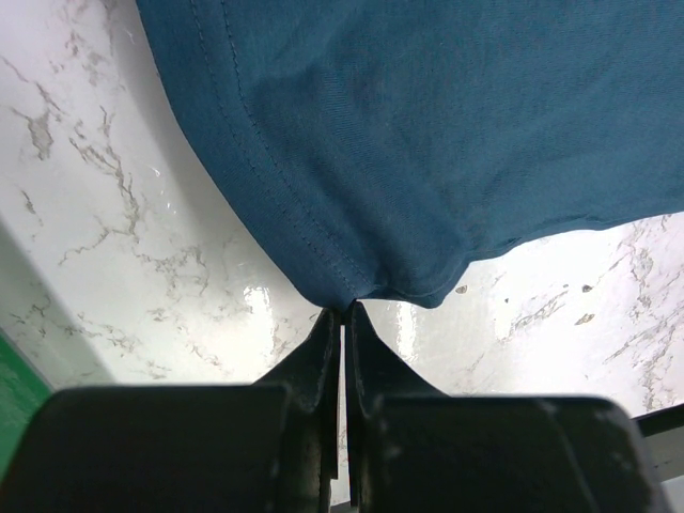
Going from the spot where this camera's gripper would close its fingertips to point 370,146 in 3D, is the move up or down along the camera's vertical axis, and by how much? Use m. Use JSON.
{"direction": "up", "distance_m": 0.053}

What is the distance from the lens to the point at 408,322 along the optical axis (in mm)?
188

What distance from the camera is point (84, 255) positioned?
0.433ft

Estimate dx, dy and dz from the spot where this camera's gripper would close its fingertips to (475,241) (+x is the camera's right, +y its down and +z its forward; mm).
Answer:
(51, -25, 12)

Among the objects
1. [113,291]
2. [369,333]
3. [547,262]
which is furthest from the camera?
[547,262]

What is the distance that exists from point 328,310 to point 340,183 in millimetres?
40

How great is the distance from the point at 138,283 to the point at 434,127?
0.111m

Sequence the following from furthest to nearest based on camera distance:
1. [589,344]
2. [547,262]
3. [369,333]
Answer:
[589,344]
[547,262]
[369,333]

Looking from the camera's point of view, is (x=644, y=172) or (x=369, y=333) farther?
(x=644, y=172)

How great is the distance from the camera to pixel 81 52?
3.93 inches

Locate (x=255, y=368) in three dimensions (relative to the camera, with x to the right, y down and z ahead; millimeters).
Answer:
(-40, 48, 182)

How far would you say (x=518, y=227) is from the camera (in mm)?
163

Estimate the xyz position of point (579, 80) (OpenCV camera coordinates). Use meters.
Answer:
(0.074, -0.057, 0.133)

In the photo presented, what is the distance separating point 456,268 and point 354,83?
8.1 centimetres

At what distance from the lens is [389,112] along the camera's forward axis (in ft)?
0.410

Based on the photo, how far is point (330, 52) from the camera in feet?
0.368

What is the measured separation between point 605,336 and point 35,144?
0.889 ft

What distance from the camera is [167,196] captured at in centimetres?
12.6

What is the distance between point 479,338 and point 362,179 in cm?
11.8

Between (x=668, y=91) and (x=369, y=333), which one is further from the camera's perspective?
(x=668, y=91)

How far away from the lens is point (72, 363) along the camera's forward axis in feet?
0.516

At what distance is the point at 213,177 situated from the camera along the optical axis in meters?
0.123

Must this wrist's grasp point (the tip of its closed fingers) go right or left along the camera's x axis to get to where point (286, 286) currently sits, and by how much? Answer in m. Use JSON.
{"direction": "left", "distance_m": 0.021}

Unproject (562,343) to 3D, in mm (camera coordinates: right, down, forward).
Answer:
(118, 47, 229)

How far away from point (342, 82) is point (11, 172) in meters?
0.093

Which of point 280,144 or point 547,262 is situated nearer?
point 280,144

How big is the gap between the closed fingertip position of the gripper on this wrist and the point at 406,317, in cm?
4.6
